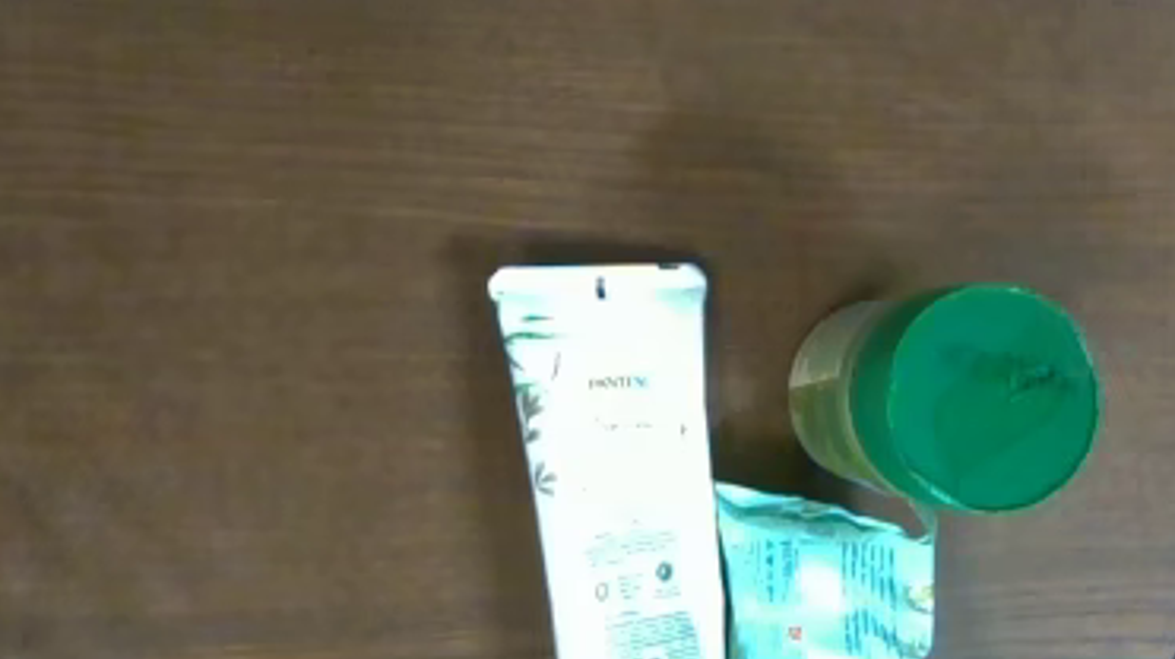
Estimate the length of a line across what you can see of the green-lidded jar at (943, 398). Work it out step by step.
True size ≈ 6.0 cm
Edge pixels: (943, 293), (943, 505)
Size in pixels = 505 − 293 = 212 px
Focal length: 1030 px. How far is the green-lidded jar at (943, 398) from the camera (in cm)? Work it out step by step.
Distance = focal length × true size ÷ size in pixels = 1030 × 6.0 ÷ 212 = 29.2 cm
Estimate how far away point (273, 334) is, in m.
0.347
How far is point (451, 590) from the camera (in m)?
0.353
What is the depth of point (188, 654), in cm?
34.1
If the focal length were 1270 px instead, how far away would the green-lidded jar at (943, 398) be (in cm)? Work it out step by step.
Distance = focal length × true size ÷ size in pixels = 1270 × 6.0 ÷ 212 = 35.9 cm
